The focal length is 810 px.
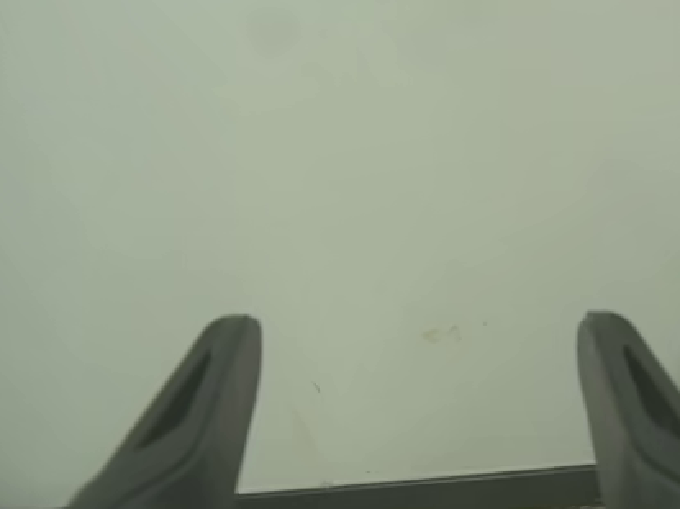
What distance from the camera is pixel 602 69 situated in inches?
21.68

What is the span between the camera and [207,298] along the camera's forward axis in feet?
2.427

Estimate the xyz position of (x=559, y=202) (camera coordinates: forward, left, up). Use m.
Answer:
(0.607, -0.168, 0.041)

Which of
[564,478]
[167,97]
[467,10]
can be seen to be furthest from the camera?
[564,478]

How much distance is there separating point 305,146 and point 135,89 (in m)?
0.137

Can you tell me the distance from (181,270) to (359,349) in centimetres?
17.1

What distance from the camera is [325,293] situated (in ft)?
2.317

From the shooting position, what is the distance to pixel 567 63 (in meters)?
0.555

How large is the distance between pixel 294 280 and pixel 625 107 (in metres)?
0.310

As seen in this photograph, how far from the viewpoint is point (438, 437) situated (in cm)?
75.9

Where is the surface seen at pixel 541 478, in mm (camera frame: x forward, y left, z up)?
(752, -194, -218)

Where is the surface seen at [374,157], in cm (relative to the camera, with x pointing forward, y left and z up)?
(63.0, -2.7, 7.4)

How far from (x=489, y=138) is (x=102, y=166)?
32.0 cm

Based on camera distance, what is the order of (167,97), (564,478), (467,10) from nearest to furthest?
(467,10)
(167,97)
(564,478)

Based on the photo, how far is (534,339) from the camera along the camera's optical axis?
0.675m

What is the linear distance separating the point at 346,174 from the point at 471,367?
207mm

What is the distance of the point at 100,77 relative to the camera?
2.160 ft

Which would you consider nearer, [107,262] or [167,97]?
[167,97]

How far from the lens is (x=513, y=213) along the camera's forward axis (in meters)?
0.622

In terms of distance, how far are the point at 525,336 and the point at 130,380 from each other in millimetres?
391

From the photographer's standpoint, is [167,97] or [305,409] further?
[305,409]

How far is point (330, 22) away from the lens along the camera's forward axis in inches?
23.15
